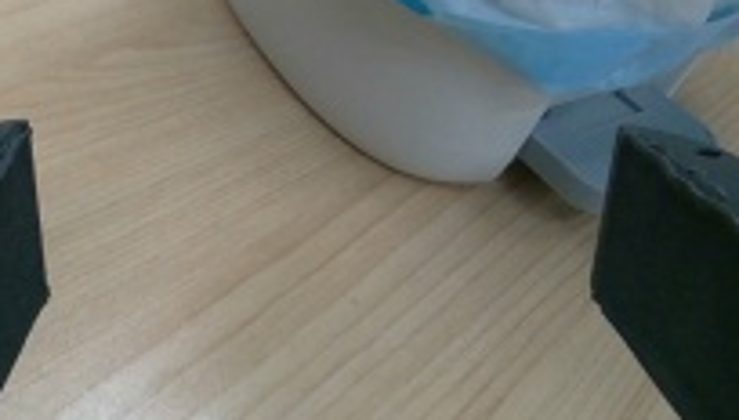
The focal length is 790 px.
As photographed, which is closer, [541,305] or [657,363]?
[657,363]

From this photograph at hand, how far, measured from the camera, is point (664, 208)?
0.099 m

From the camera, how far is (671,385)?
100mm

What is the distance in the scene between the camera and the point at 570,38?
215mm

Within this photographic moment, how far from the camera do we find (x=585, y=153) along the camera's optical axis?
26.3 centimetres

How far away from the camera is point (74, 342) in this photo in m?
0.202

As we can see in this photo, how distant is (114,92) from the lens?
0.868 ft

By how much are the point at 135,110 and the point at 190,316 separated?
0.084 m

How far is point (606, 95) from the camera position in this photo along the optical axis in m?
0.290

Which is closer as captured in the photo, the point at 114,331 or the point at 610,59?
the point at 114,331

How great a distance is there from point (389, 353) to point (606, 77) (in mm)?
101

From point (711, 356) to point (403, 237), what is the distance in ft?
0.554

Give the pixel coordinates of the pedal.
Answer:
(610, 132)

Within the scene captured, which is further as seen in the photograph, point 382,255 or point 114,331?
point 382,255

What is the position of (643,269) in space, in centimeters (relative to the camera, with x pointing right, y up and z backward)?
(3.4, -0.7, -10.4)

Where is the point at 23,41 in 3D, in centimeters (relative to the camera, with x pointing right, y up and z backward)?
(-12.5, 6.1, -26.9)

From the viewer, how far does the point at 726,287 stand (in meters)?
0.089

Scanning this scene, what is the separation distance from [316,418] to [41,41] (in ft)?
0.552
